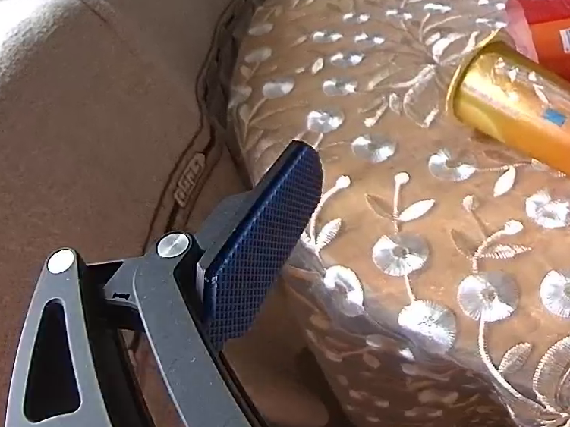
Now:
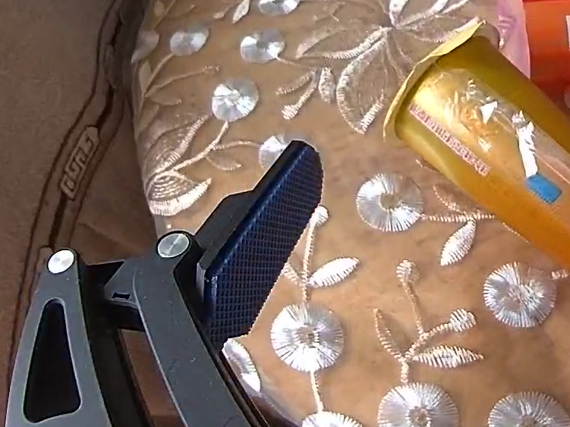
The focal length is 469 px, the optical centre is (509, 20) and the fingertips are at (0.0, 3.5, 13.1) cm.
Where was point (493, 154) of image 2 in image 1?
[521, 103]
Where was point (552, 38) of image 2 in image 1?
[552, 46]
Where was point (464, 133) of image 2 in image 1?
[501, 94]
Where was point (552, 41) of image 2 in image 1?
[552, 48]
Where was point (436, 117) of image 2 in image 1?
[480, 87]
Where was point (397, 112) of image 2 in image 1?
[454, 91]
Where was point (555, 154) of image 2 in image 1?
[559, 95]
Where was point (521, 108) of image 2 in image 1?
[533, 70]
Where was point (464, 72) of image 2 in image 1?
[495, 54]
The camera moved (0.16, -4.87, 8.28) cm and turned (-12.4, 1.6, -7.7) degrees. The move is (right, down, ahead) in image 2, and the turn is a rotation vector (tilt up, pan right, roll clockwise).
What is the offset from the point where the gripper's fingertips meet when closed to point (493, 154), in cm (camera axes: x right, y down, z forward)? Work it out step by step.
Same point in image 1: (521, 103)
Lens distortion: small
Corrected for the turn = (521, 103) rotated by (12.4, -1.6, 7.7) degrees = (504, 1)
Parallax in y = 1 - 154 = -153 px
Pixels from centre = 1 - 20 = -19 px
Depth = (focal length × move down - pixels from centre × move ahead) / parallax = (469 × (-4.87) - (-19) × 8.28) / (-153) = (-2284.03 - (-157.32)) / (-153) = -2126.71 / (-153) = 13.9 cm
Right of the camera = (x - centre x) × depth / focal length = (493 - 509) × 13.9 / 469 = -0.5 cm
Down from the camera = (y - centre y) × depth / focal length = (154 - 20) × 13.9 / 469 = 4.0 cm
Offset = (right, down, depth) - fingertips = (-0.5, 4.0, 13.9) - (0.0, 3.5, 13.1) = (-0.5, 0.5, 0.8) cm
Between the fingers? maybe
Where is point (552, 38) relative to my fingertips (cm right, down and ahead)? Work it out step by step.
Same point in image 1: (552, 46)
Lens distortion: small
Corrected for the turn = (552, 46) rotated by (12.4, -1.6, 7.7) degrees = (542, -51)
Parallax in y = -51 - 38 = -89 px
Pixels from centre = -51 - 20 = -71 px
Depth = (focal length × move down - pixels from centre × move ahead) / parallax = (469 × (-4.87) - (-71) × 8.28) / (-89) = (-2284.03 - (-587.88)) / (-89) = -1696.15 / (-89) = 19.1 cm
Right of the camera = (x - centre x) × depth / focal length = (552 - 509) × 19.1 / 469 = 1.8 cm
Down from the camera = (y - centre y) × depth / focal length = (38 - 20) × 19.1 / 469 = 0.7 cm
Offset = (right, down, depth) - fingertips = (1.8, 0.7, 19.1) - (0.0, 3.5, 13.1) = (1.8, -2.8, 6.0) cm
Between the fingers? no
